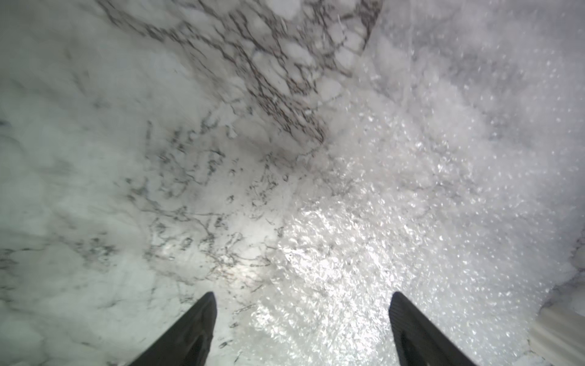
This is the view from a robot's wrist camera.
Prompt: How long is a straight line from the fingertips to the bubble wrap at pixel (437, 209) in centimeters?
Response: Approx. 15.0 cm.

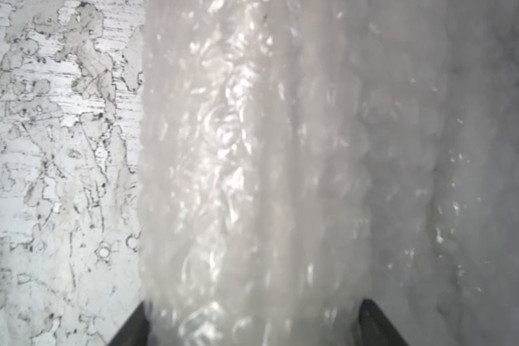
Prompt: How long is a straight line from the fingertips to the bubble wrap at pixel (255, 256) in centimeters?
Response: Approx. 3.1 cm.

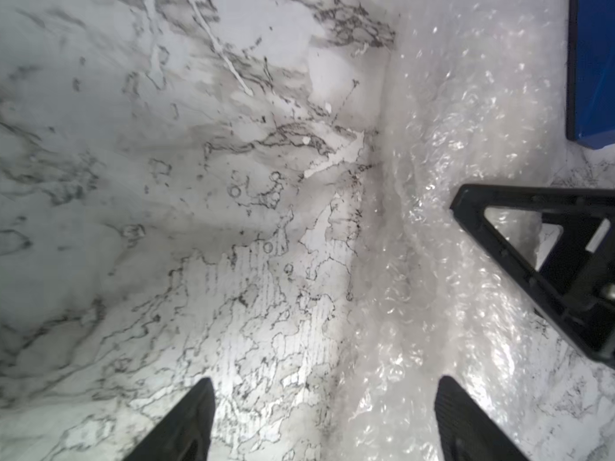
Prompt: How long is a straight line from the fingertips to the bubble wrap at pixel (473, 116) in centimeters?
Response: Approx. 15.5 cm.

